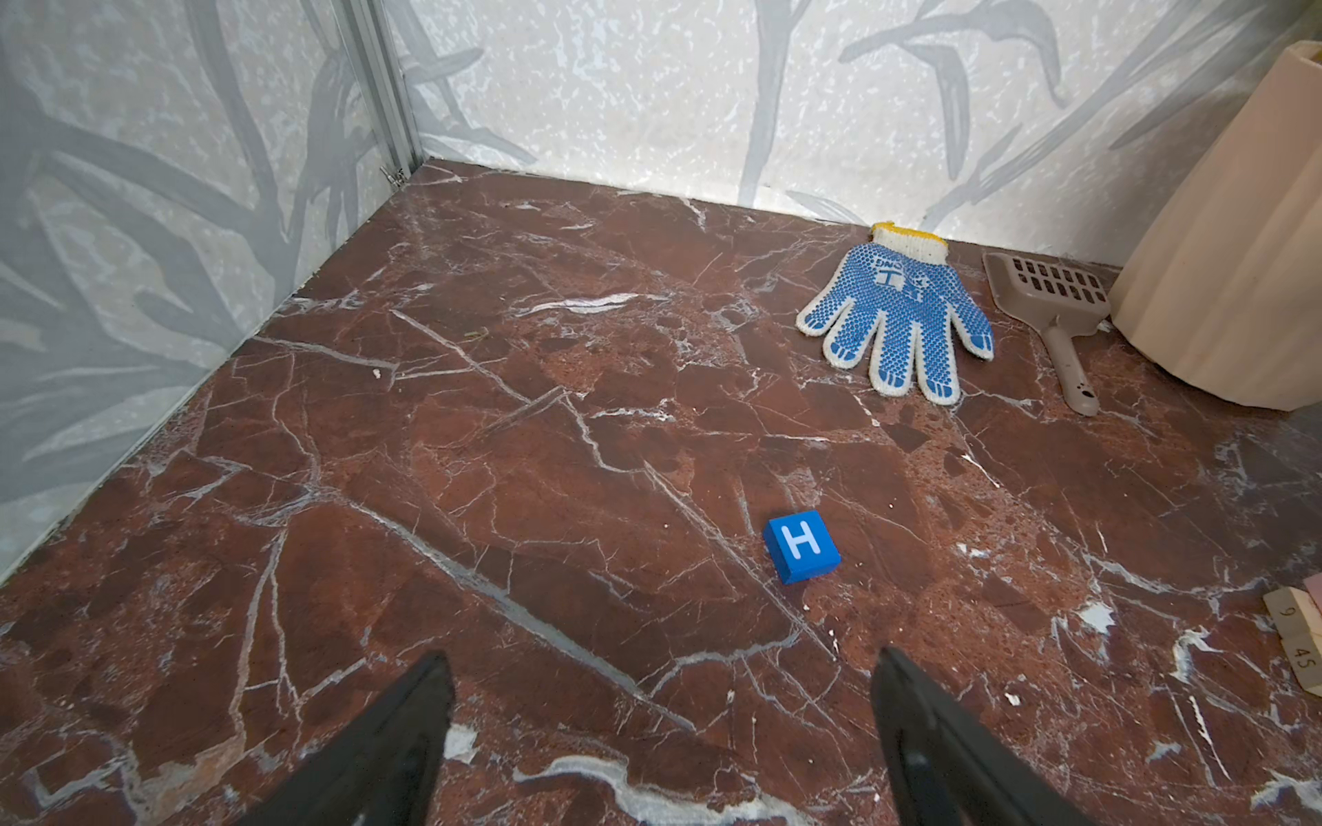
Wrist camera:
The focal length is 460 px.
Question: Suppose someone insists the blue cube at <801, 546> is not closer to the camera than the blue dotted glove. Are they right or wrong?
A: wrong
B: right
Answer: A

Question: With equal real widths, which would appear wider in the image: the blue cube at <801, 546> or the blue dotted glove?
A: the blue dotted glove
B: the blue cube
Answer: B

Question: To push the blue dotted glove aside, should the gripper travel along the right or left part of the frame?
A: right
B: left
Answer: A

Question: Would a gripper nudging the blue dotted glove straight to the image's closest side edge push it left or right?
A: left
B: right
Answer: B

